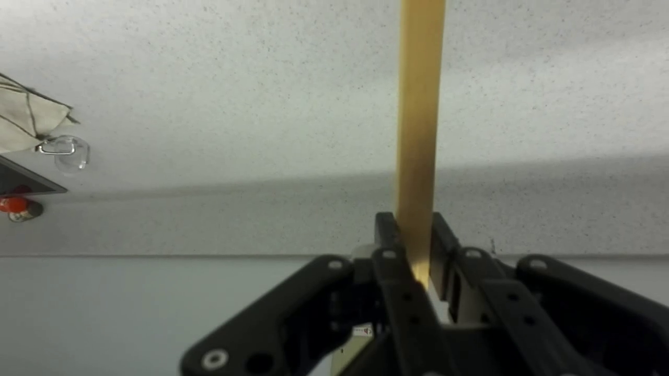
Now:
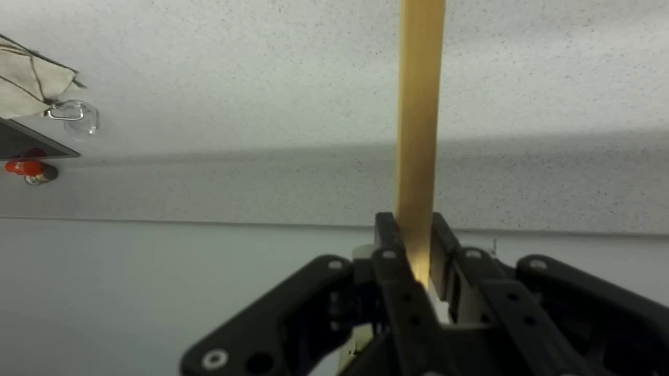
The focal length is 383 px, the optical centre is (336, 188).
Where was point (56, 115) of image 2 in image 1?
[47, 150]
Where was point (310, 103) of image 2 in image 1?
[297, 136]
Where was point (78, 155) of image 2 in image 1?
[65, 191]
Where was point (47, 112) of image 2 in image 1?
[38, 147]
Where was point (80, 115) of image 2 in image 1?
[71, 150]
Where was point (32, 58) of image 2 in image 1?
[28, 95]
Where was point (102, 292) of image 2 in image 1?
[83, 330]
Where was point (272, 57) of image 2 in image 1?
[261, 92]
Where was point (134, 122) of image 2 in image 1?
[125, 157]
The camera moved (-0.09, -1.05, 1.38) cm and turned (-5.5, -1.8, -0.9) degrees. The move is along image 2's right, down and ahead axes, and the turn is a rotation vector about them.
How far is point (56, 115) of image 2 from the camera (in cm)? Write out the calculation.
Match in image 1: (47, 150)
Lens distortion: small
Corrected for the turn = (47, 150) rotated by (5.5, 1.8, 0.9) degrees = (62, 109)
Parallax in x = 62 - 56 = 6 px, too small to triangulate
Depth by eye ≈ 53.0 cm
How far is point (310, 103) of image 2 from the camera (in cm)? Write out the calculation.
Match in image 1: (297, 136)
Lens distortion: small
Corrected for the turn = (297, 136) rotated by (5.5, 1.8, 0.9) degrees = (310, 98)
Parallax in y = 98 - 103 = -5 px, too small to triangulate
Depth by eye ≈ 43.7 cm
